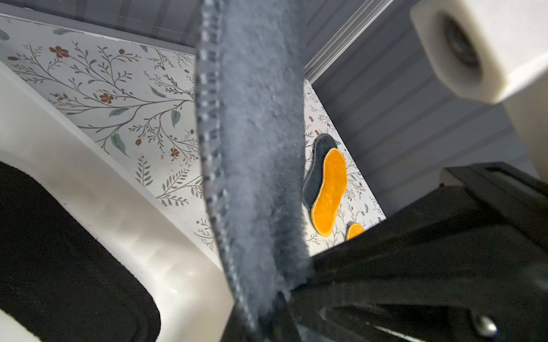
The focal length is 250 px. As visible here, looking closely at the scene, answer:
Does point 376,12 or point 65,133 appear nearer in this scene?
point 65,133

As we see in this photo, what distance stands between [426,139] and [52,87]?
27.86 inches

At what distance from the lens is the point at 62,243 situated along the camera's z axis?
0.20 meters

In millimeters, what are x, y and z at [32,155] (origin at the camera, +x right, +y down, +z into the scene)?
(-230, -14, 221)

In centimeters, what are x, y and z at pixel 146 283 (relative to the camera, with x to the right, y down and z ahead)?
(-13.0, 10.6, 24.5)

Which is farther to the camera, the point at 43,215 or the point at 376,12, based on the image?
the point at 376,12

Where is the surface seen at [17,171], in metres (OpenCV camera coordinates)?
(-0.221, 0.000, 0.199)

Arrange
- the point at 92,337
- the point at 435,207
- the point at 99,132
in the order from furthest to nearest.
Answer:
the point at 99,132
the point at 92,337
the point at 435,207

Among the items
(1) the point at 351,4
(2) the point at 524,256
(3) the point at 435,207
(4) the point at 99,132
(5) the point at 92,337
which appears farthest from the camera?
(1) the point at 351,4

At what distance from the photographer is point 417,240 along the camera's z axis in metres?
0.10

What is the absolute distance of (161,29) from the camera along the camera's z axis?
17.12 inches

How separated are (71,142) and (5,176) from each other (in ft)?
0.19

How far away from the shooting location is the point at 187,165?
0.34m

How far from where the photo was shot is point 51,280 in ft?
0.61

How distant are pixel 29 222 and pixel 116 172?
0.07 meters

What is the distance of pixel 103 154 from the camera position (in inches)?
8.14

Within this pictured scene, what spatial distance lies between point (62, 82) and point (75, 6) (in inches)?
5.61

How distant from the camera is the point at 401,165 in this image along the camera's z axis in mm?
655

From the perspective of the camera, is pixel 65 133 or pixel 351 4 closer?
pixel 65 133

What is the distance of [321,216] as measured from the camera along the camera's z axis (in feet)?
1.55

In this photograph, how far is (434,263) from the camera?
74 millimetres

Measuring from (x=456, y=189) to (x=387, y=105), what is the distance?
2.046 feet

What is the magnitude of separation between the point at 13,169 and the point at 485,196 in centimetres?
31.5
